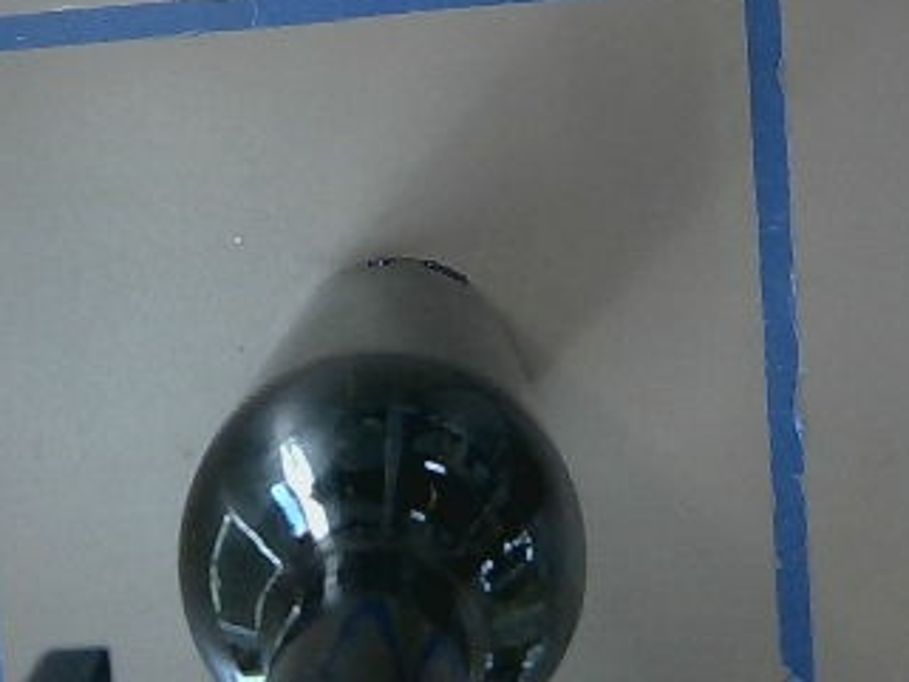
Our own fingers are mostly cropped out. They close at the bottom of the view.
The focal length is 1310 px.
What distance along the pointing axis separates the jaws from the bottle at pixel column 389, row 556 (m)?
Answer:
0.043m
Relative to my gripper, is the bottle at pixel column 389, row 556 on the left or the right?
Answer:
left
